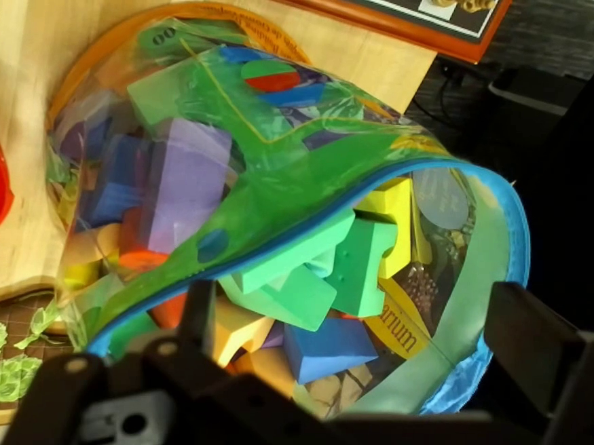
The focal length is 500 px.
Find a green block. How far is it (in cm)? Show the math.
Pixel: (370, 238)
Opposite edges: (350, 314), (368, 220)
Span in pixels = √((368 - 350)² + (314 - 220)²) = 96 px
Real span ≈ 7.9 cm
Distance = focal length · real span / span in pixels = 500 · 7.9 / 96 = 41.1 cm
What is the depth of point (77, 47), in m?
0.421
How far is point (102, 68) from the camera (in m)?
0.371
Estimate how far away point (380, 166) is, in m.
0.215
